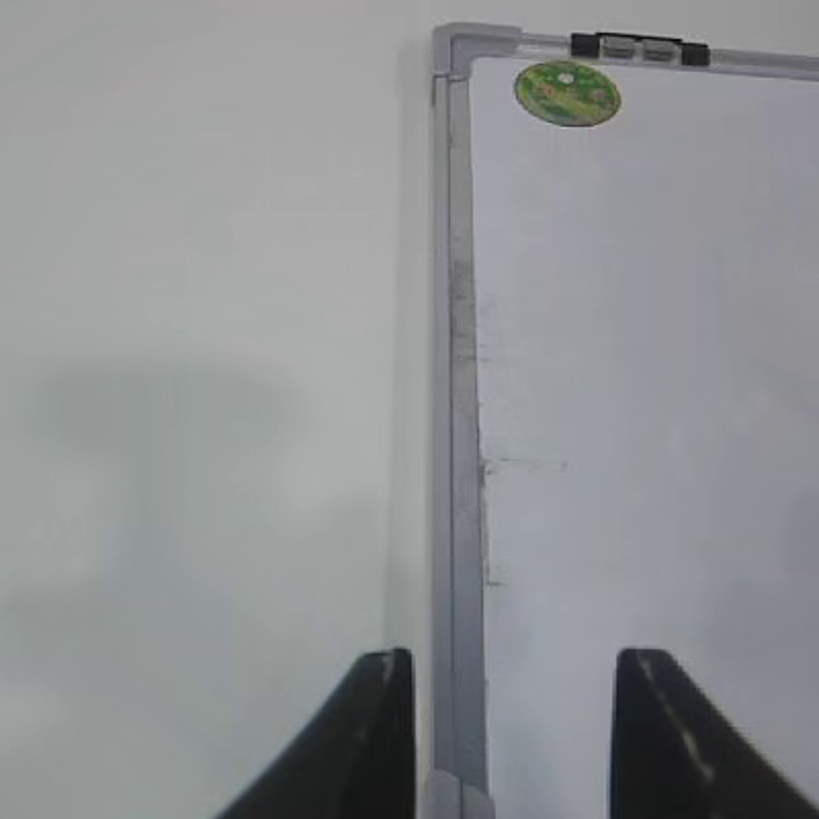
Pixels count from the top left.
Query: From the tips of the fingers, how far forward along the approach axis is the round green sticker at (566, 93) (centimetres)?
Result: 40.6 cm
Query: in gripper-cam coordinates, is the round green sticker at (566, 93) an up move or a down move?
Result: up
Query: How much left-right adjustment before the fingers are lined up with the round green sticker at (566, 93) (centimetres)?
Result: 2.8 cm to the right
